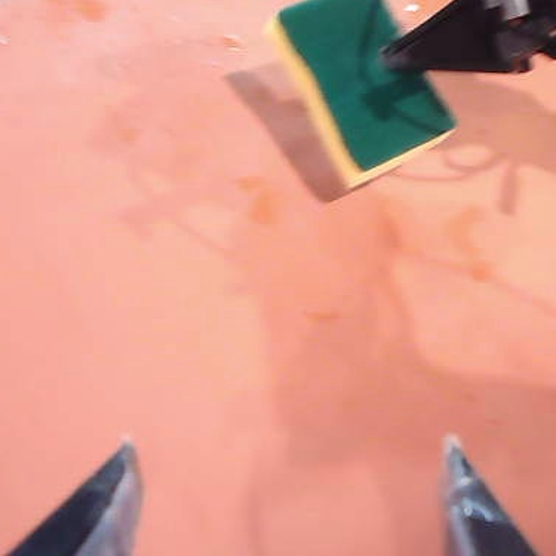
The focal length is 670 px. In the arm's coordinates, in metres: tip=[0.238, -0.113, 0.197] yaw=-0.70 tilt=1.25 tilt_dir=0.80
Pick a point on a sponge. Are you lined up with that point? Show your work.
Sponge: at (377, 114)
Spot straight below the gripper: below the image
Offset right in the image ~ 0.055 m
Offset up in the image ~ 0.256 m
Image right, in the arm's axes = (cos(yaw), sin(yaw)) = (cos(-0.70), sin(-0.70)) = (0.765, -0.644)
Image up, in the arm's axes = (-sin(yaw), cos(yaw)) = (0.644, 0.765)
Move = offset right * image right + offset up * image up = 0.055 * (0.765, -0.644) + 0.256 * (0.644, 0.765) = (0.207, 0.160) m
New position = tip + move = (0.238, -0.113) + (0.207, 0.160) = (0.445, 0.047) m
Length of the move = sqrt(0.207**2 + 0.160**2) = 0.262 m
Lined up (within 0.02 m)? 0.262 >= 0.02, so no
